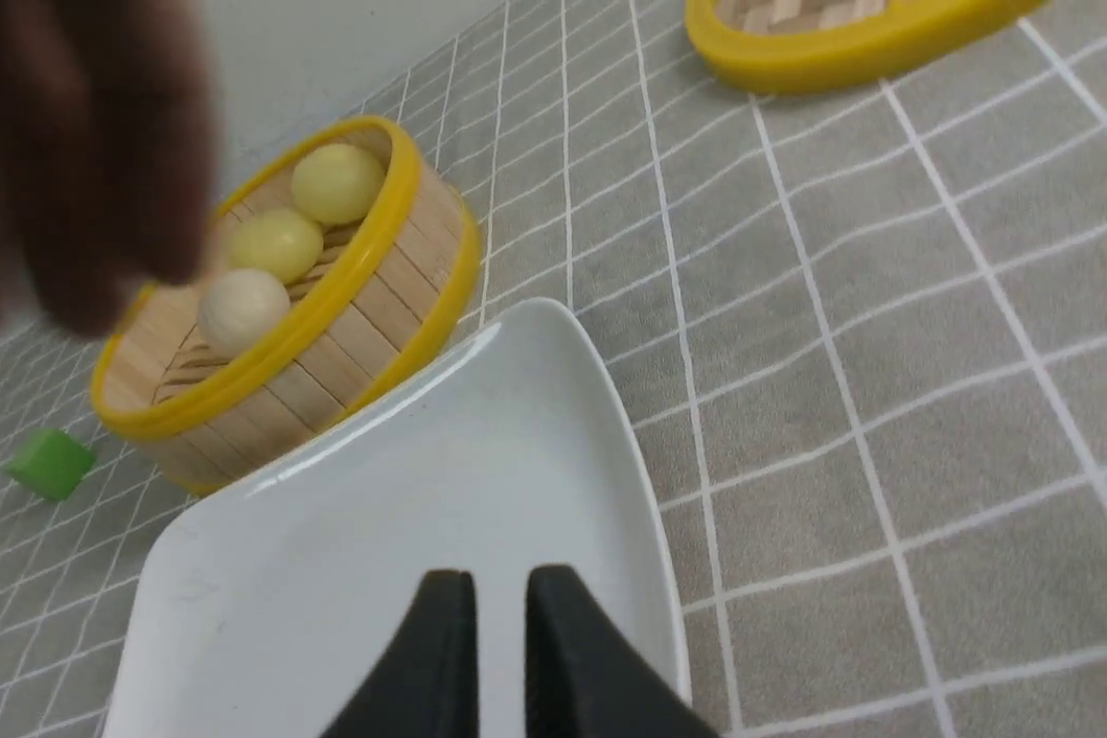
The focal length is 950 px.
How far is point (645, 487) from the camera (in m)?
0.29
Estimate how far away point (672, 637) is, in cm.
24.6
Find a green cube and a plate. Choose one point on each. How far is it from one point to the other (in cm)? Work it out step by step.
Green cube: pixel (49, 466), depth ~ 62.8 cm
Plate: pixel (477, 477), depth ~ 37.0 cm
Difference in the image plane ~ 27.7 cm
Depth difference = 62.8 - 37.0 = 25.8 cm
Distance = sqrt(difference in the image plane**2 + depth difference**2) = sqrt(27.7**2 + 25.8**2) = 37.9 cm
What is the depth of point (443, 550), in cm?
35.4
